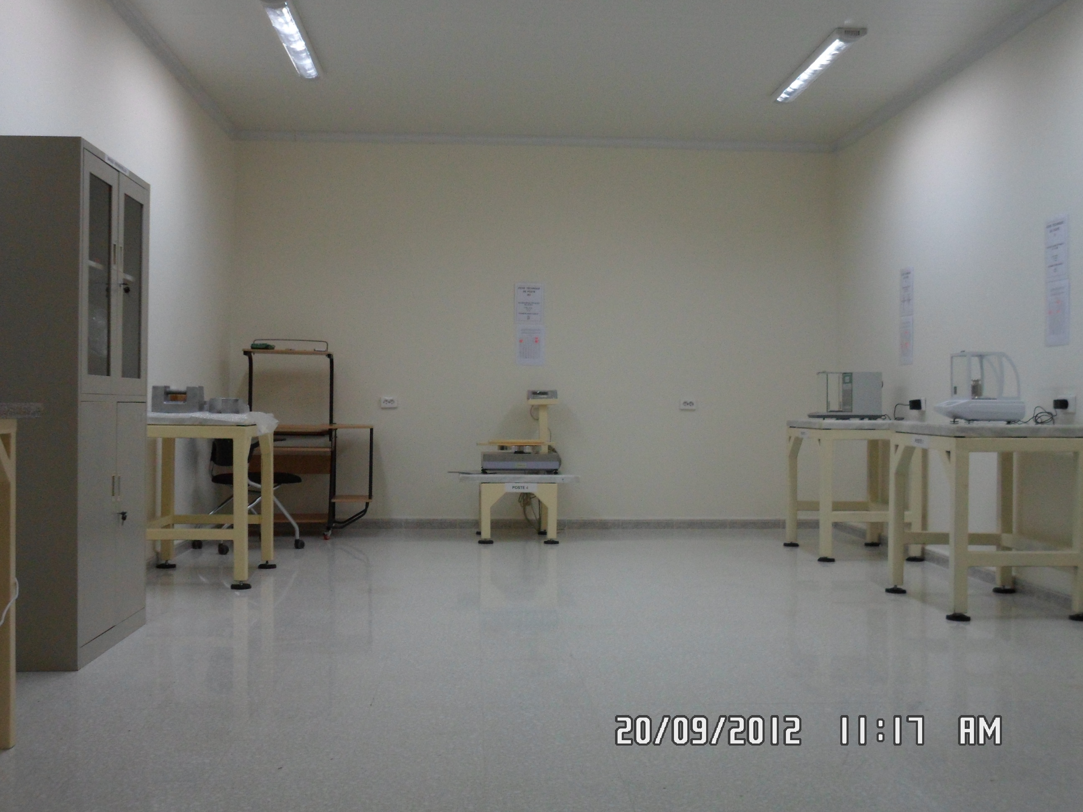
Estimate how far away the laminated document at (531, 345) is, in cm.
832.4
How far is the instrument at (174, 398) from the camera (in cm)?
583.2
